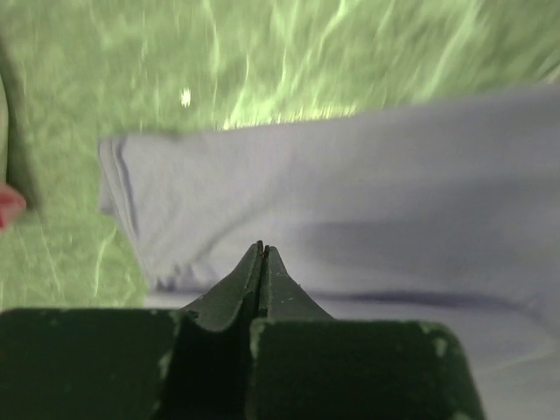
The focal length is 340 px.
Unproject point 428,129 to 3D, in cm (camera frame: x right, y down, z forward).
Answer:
(7.2, -4.0, 16.4)

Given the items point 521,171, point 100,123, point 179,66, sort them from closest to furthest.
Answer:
point 521,171 → point 179,66 → point 100,123

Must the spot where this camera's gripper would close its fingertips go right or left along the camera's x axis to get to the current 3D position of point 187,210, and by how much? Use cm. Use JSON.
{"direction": "left", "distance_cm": 5.0}

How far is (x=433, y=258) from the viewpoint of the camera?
6.90 inches

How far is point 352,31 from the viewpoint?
0.164 meters

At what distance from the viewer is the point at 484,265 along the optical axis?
0.169 metres

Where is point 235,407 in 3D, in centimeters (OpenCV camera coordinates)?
(-0.9, 4.0, 6.9)

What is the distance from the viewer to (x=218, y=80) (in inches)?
7.39

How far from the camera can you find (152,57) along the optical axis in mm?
196

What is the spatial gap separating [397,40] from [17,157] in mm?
258

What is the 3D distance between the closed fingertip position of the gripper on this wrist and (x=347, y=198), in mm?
59

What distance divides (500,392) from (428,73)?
0.168 m

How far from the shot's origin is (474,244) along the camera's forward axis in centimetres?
16.9

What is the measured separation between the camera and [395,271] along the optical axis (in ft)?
0.598

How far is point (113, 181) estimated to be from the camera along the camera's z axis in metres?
0.222

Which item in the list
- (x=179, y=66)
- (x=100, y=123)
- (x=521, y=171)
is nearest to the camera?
(x=521, y=171)

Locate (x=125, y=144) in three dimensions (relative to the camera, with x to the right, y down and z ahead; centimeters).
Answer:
(-9.6, -4.2, 21.3)

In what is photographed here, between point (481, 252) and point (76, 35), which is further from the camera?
point (76, 35)

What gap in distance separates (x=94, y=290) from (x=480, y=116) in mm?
266

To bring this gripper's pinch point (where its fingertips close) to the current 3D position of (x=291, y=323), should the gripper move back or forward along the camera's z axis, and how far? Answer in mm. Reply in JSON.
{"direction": "back", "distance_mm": 116}

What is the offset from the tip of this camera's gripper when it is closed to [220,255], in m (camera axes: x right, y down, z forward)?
(-0.030, 0.009, 0.061)

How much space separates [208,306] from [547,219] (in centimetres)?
16.2

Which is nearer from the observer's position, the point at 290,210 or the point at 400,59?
the point at 400,59

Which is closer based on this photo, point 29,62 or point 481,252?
point 481,252

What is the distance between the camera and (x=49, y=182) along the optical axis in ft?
0.781

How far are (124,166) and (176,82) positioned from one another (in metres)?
0.064

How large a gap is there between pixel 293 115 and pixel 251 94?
1.02 inches
